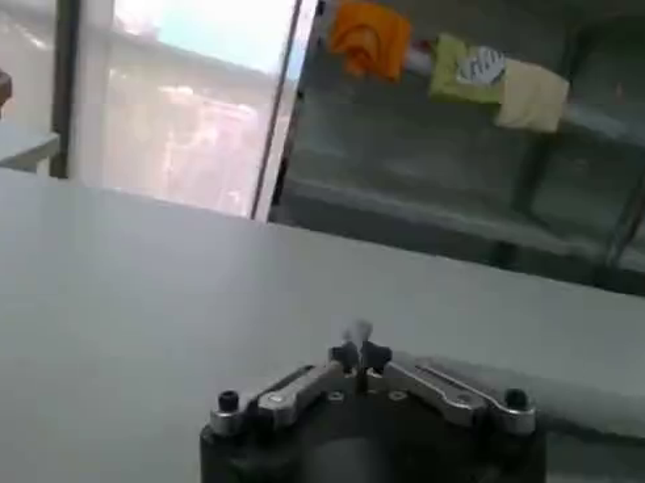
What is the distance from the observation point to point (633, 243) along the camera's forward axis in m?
1.754

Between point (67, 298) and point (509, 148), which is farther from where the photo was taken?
point (509, 148)

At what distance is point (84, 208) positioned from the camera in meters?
0.438

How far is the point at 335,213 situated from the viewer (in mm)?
1479

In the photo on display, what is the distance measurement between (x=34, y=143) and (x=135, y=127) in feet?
3.368

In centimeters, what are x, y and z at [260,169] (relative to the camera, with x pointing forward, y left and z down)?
(160.4, 22.6, -26.3)

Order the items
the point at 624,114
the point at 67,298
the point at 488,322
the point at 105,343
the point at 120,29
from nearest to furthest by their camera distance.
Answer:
the point at 105,343 < the point at 67,298 < the point at 488,322 < the point at 624,114 < the point at 120,29

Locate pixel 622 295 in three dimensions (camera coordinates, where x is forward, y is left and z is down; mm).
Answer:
(682, -484, 88)

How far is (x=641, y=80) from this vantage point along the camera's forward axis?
123.5 centimetres

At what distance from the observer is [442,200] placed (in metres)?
1.296

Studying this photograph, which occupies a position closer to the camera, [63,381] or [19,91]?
[63,381]

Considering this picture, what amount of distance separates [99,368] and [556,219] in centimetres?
164.9

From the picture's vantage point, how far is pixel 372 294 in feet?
1.417

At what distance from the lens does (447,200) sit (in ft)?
4.367

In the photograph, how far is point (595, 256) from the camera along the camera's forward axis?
1230 millimetres

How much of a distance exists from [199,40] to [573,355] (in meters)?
1.467

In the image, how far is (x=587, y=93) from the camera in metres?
1.414

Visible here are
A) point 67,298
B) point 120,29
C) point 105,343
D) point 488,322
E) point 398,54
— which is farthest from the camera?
point 120,29

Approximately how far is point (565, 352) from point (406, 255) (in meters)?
0.218

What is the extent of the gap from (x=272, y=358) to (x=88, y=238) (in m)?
0.210

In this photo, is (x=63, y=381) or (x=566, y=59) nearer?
(x=63, y=381)

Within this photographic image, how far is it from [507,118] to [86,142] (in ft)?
4.533

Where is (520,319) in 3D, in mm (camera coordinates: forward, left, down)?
(475, -221, 87)
